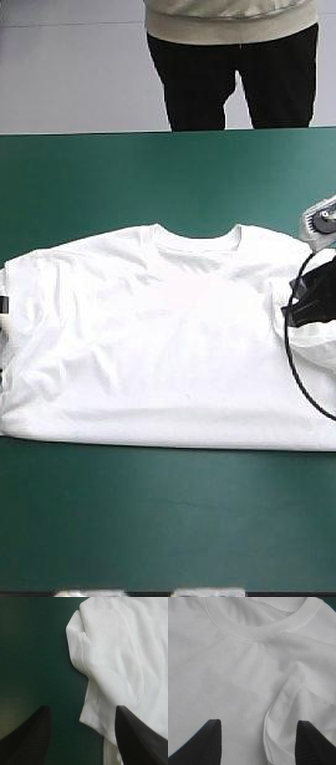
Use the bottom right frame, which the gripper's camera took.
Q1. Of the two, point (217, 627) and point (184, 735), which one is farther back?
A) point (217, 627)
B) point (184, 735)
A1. A)

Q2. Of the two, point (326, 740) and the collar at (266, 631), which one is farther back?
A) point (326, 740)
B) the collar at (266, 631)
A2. B)

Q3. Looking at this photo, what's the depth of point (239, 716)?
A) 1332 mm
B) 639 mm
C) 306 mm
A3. C)

